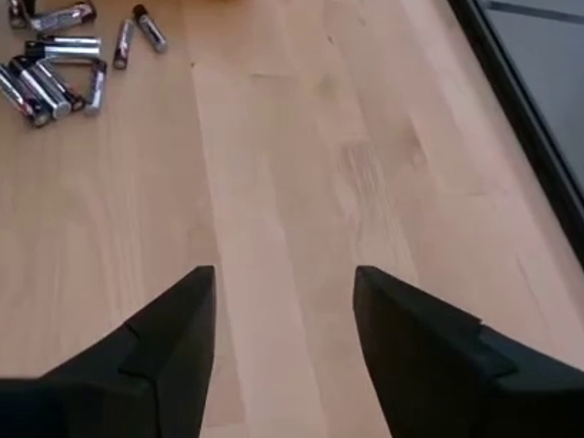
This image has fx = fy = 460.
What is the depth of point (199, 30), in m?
0.380
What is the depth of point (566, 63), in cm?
224.8
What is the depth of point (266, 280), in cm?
29.3
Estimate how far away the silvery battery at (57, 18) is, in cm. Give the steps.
Actual span ~ 4.8 cm
Edges: (31, 26), (94, 9)
Span in the image = sqrt((94 - 31)**2 + (26 - 9)**2) = 65 px
Depth = focal length * actual span / span in the image = 460 * 4.8 / 65 = 34.0 cm
